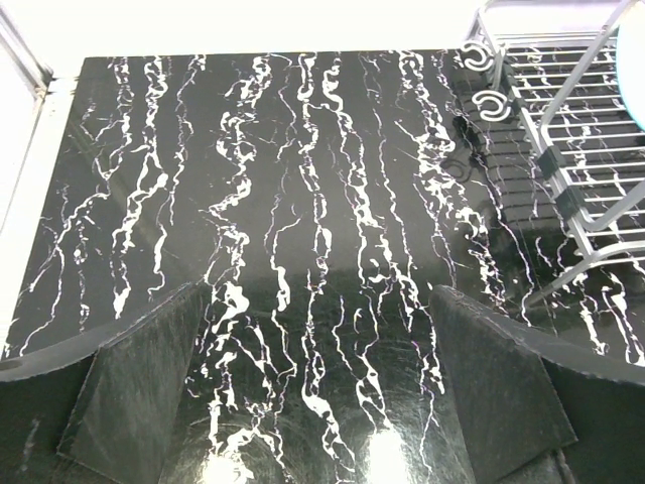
Compare the depth of the spot at pixel x=553, y=395 and the spot at pixel x=34, y=237. Which is farther?
a) the spot at pixel x=553, y=395
b) the spot at pixel x=34, y=237
b
how far away is the spot at pixel x=530, y=454 from the spot at pixel x=553, y=395
17 millimeters
In terms of distance from the camera, does the spot at pixel x=588, y=448 exceed the spot at pixel x=364, y=226?
a) No
b) Yes
a
Could you estimate how far the spot at pixel x=53, y=182 is from the camera?
a) 2249 millimeters
b) 819 millimeters
c) 1357 millimeters
d) 494 millimeters
d
Depth comparison between the spot at pixel x=61, y=207 and the spot at pixel x=530, y=454: which is farther?
a) the spot at pixel x=530, y=454
b) the spot at pixel x=61, y=207
b
